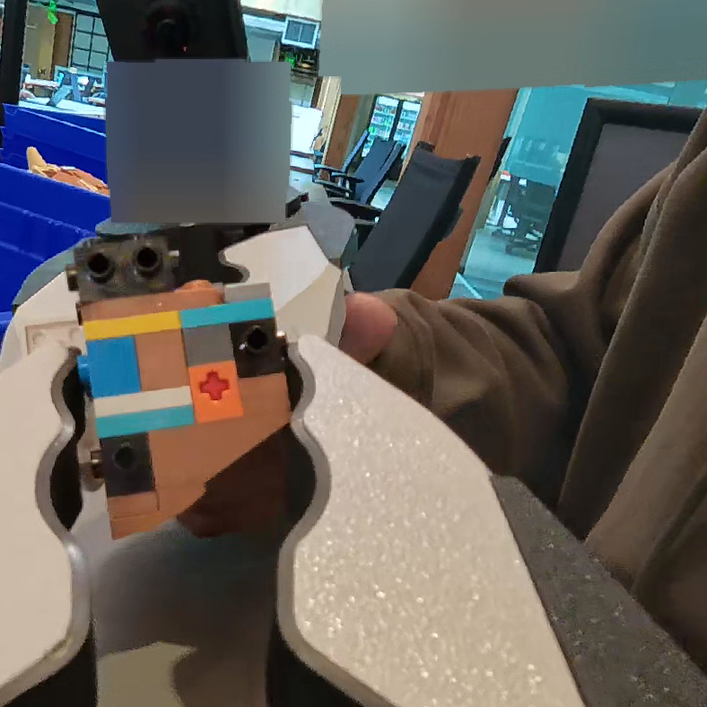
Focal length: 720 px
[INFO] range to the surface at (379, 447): 10.1 cm
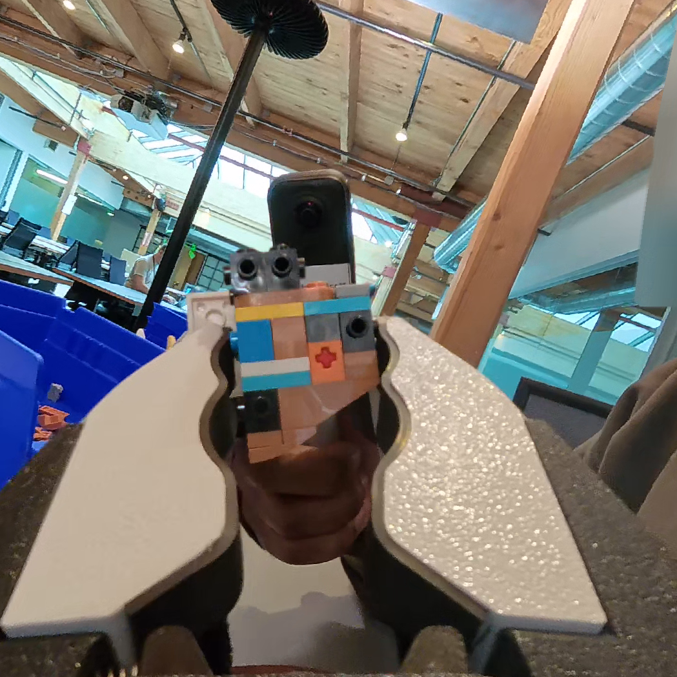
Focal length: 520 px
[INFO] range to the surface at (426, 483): 8.0 cm
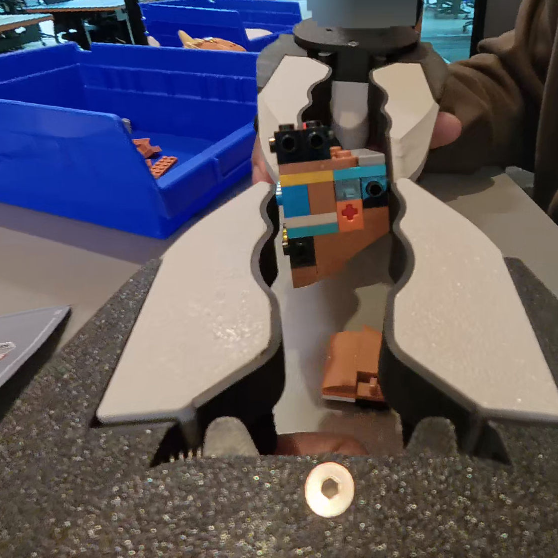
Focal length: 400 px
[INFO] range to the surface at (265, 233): 10.3 cm
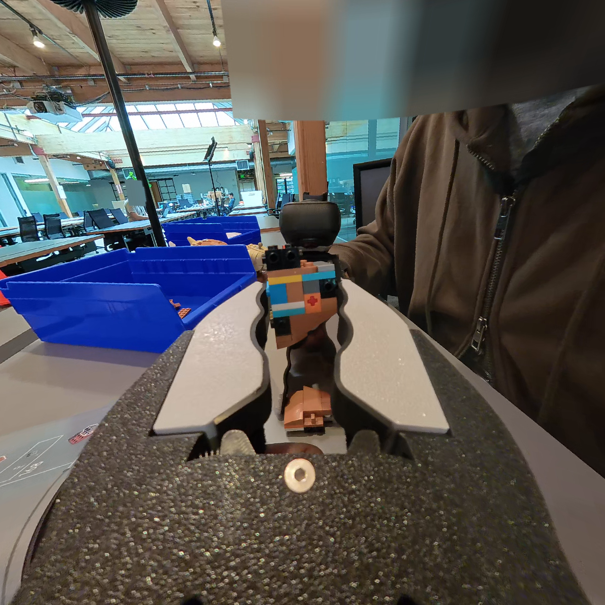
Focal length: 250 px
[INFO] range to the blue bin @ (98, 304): 31.1 cm
